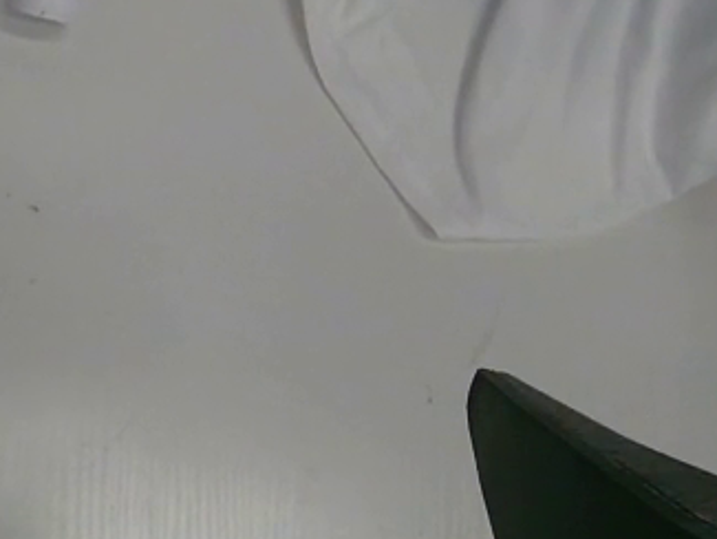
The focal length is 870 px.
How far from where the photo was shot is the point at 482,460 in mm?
150

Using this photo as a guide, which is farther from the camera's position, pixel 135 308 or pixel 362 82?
pixel 362 82

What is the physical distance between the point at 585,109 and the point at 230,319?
251 mm

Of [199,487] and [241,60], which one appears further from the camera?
[241,60]

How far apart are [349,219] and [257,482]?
14.0 centimetres

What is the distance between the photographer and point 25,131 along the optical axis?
37.5cm

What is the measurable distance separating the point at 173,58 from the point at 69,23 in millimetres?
52

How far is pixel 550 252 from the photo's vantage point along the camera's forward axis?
19.66 inches

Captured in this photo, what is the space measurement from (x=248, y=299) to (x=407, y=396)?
0.306 feet

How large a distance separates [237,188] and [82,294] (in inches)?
3.69

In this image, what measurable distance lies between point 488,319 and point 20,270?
240 millimetres

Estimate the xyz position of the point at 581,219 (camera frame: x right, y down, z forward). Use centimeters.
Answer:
(12.4, -2.8, 51.6)

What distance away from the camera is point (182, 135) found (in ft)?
1.349

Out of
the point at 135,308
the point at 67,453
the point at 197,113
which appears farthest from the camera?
the point at 197,113

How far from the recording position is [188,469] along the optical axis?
0.371m

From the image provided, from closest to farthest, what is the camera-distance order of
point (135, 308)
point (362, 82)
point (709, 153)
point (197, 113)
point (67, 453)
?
point (67, 453) < point (135, 308) < point (197, 113) < point (362, 82) < point (709, 153)

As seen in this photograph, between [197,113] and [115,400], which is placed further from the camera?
[197,113]

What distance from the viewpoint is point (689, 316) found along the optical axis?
0.536 meters

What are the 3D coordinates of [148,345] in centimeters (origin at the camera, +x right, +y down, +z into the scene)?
(-9.3, 3.4, 37.7)

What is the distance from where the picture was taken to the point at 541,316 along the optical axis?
1.591 ft

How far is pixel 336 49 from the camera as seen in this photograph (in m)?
0.465

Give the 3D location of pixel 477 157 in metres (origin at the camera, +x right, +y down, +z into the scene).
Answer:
(0.063, -0.061, 0.491)

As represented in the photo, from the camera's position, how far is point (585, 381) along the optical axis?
48.8 centimetres
